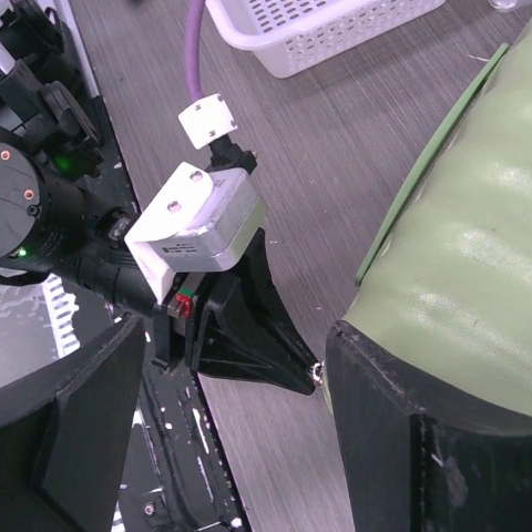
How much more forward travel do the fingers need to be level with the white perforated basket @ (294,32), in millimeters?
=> 328 millimeters or so.
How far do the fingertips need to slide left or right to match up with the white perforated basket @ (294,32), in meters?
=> Roughly 0.049 meters to the right for the white perforated basket @ (294,32).
